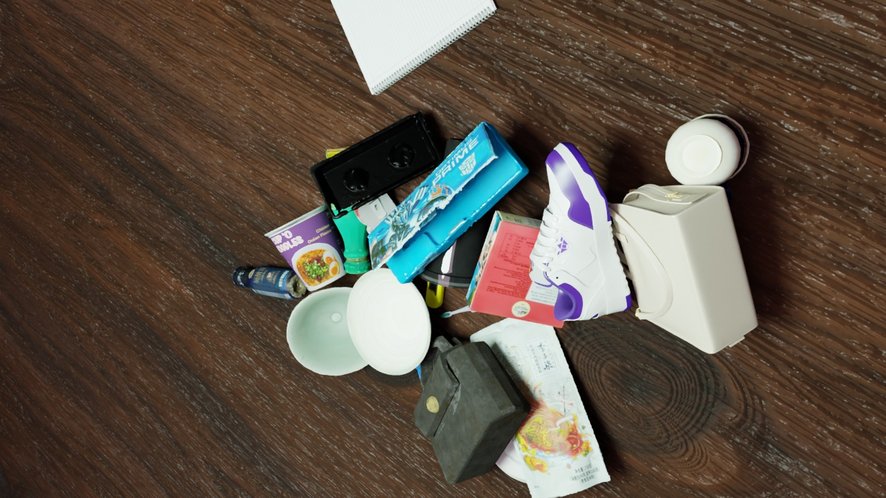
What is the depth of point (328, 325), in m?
1.094
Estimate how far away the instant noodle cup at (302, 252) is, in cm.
109.2
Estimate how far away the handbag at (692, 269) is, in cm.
78.5
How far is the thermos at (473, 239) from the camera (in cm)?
93.7
